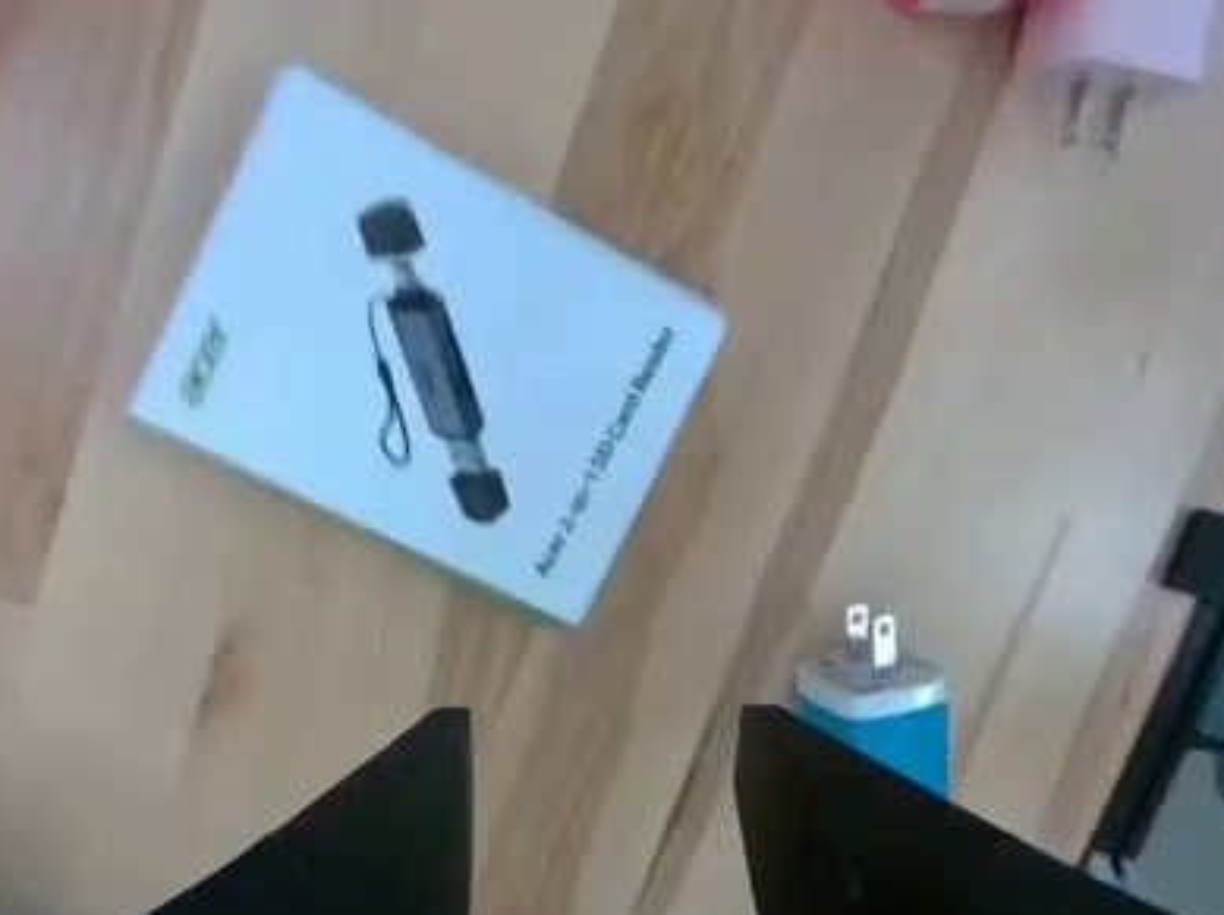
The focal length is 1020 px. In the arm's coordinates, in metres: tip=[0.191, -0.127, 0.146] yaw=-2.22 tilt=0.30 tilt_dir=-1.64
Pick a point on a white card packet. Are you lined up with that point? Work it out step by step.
White card packet: pixel (426, 385)
Spot straight below the gripper: (419, 550)
Gap right in the image ≈ 0.002 m
Gap up in the image ≈ 0.039 m
Image right, in the arm's axes = (cos(yaw), sin(yaw)) = (cos(-2.22), sin(-2.22)) = (-0.605, -0.797)
Image up, in the arm's axes = (-sin(yaw), cos(yaw)) = (0.797, -0.605)
Move = gap right × image right + gap up × image up = 0.002 × (-0.605, -0.797) + 0.039 × (0.797, -0.605) = (0.030, -0.025) m
Goal = tip + move = (0.191, -0.127) + (0.030, -0.025) = (0.221, -0.152) m
Distance to move = √(0.030² + (-0.025)²) = 0.039 m
Lined up (within 0.02 m)? 0.039 ≥ 0.02, so no
